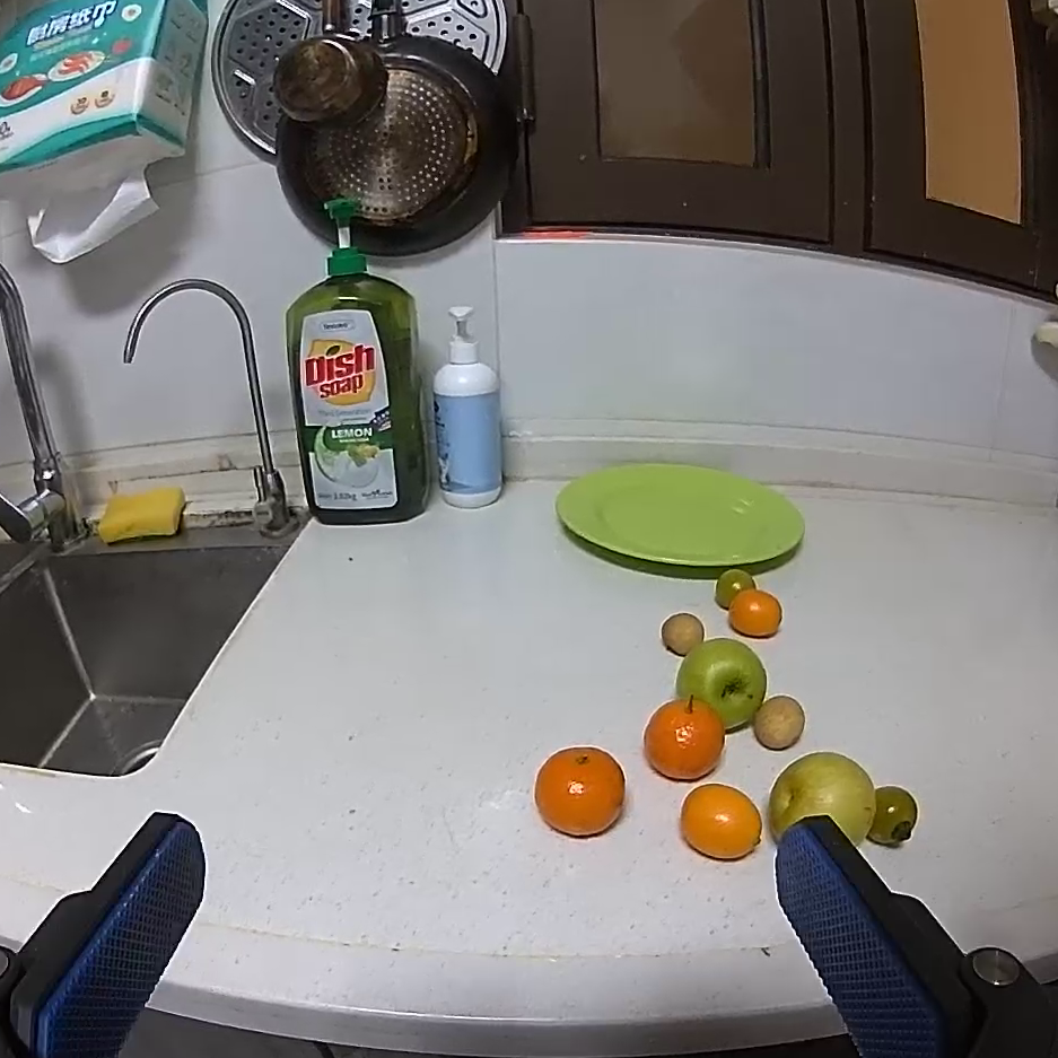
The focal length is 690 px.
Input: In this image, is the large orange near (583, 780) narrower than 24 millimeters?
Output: no
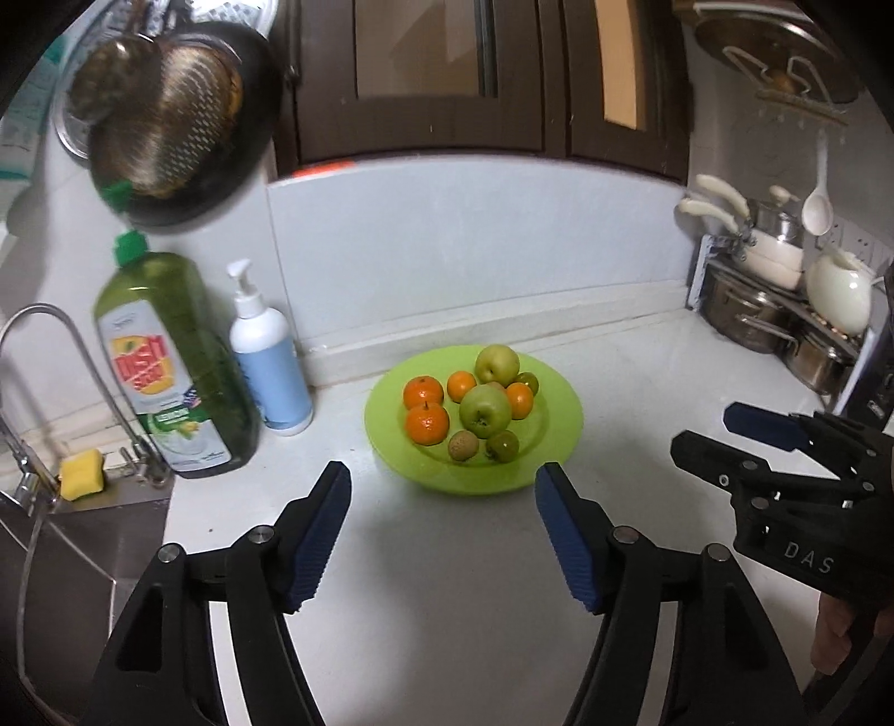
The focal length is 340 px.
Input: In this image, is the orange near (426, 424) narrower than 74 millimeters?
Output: yes
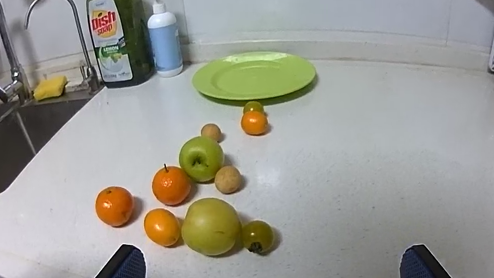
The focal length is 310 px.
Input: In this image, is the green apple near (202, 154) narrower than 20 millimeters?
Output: no
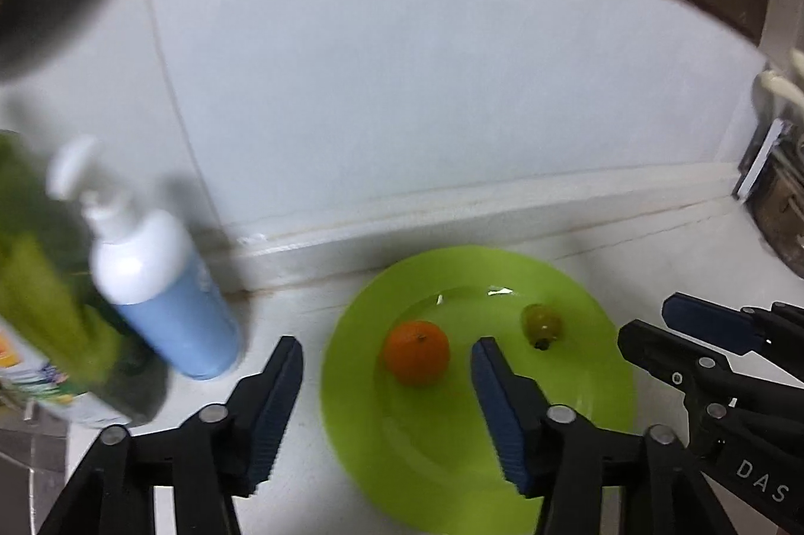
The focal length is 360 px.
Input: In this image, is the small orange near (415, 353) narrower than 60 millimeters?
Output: yes
